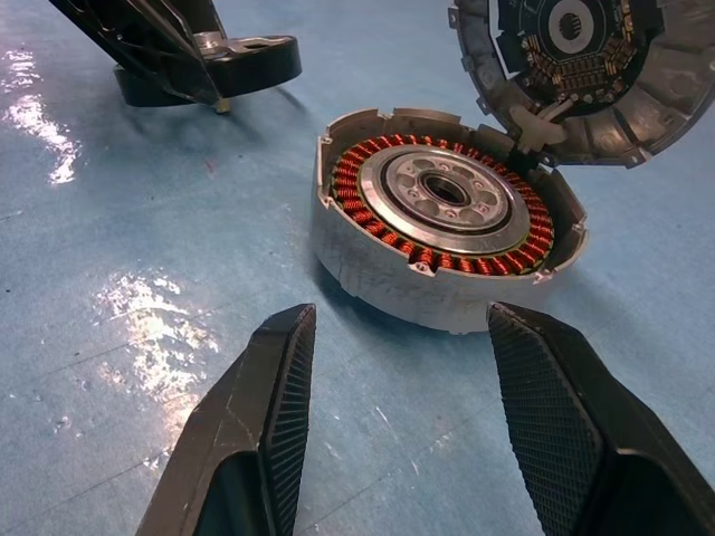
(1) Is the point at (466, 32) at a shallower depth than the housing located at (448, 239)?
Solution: no
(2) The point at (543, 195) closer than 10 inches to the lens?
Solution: yes
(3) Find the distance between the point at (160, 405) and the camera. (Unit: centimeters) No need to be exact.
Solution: 12 centimeters
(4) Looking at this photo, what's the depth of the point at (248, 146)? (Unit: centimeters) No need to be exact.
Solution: 21 centimeters
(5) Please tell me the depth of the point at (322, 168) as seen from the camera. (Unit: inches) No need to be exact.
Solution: 6 inches
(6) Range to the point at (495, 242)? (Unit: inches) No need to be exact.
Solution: 6 inches
